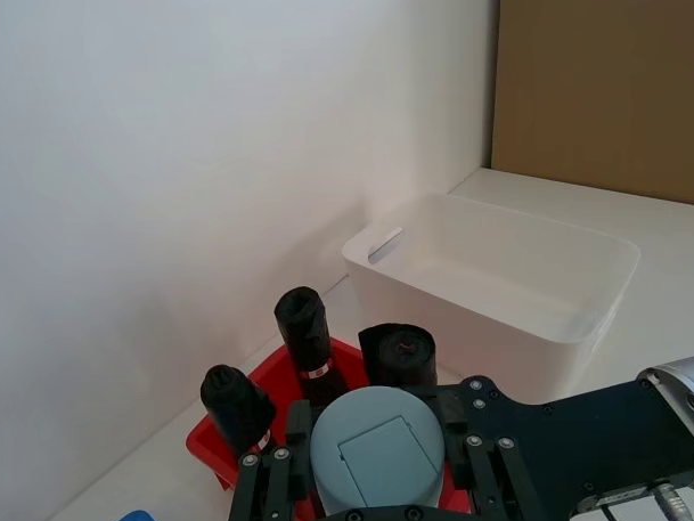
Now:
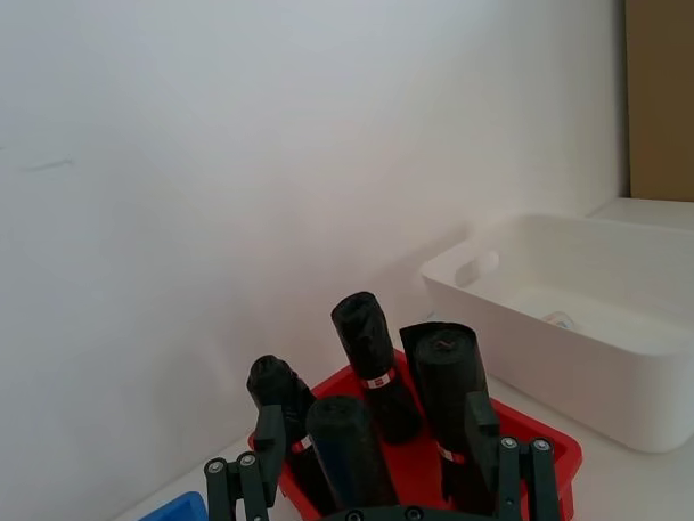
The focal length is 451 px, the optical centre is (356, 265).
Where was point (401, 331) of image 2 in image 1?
[360, 333]
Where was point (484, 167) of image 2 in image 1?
[384, 142]
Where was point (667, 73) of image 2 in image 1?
[530, 63]
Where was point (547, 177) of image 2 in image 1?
[432, 151]
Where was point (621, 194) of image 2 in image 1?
[483, 164]
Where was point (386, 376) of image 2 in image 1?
[326, 366]
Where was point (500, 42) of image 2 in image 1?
[405, 19]
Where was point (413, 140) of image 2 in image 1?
[325, 117]
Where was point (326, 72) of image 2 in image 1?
[245, 40]
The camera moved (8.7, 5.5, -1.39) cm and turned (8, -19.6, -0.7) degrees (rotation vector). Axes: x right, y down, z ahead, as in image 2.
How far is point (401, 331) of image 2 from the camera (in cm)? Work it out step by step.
Same point in image 1: (360, 333)
Lens distortion: small
Corrected for the turn = (360, 333) rotated by (-8, 19.6, 0.7) degrees = (523, 408)
Parallax in x = 523 - 401 = 122 px
Pixels from centre = 523 - 356 = 167 px
Depth = (focal length * move right - pixels from centre * move ahead) / parallax = (451 * 8.7 - 167 * (-1.39)) / 122 = (3923.7 - (-232.13)) / 122 = 4155.83 / 122 = 34.1 cm
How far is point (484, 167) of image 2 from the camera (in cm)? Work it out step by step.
Same point in image 1: (384, 142)
Lens distortion: small
Corrected for the turn = (384, 142) rotated by (-8, 19.6, 0.7) degrees = (547, 202)
Parallax in x = 547 - 484 = 63 px
Pixels from centre = 547 - 356 = 191 px
Depth = (focal length * move right - pixels from centre * move ahead) / parallax = (451 * 8.7 - 191 * (-1.39)) / 63 = (3923.7 - (-265.49)) / 63 = 4189.19 / 63 = 66.5 cm
